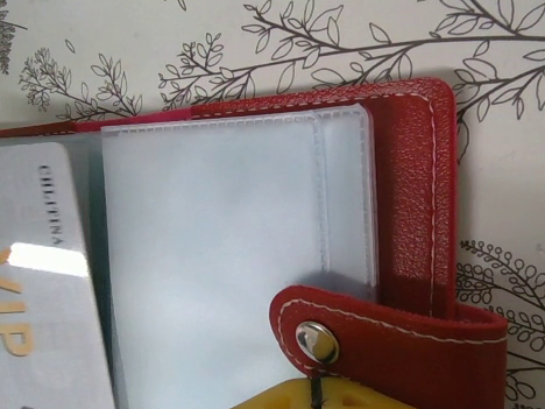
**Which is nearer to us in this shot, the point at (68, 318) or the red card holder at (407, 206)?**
the red card holder at (407, 206)

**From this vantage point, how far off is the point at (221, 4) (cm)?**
11.1 cm

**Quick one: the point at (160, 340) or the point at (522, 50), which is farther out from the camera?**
the point at (160, 340)

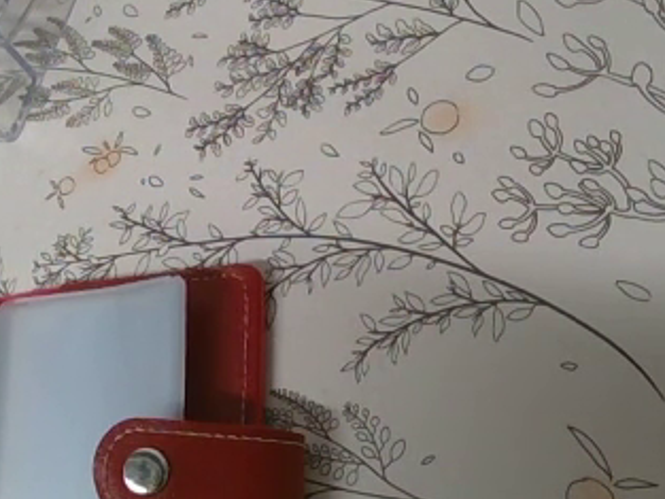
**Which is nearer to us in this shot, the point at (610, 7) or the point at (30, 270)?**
the point at (610, 7)

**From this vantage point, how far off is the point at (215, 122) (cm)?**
22.2 cm

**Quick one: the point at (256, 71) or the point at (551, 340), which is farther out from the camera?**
the point at (256, 71)

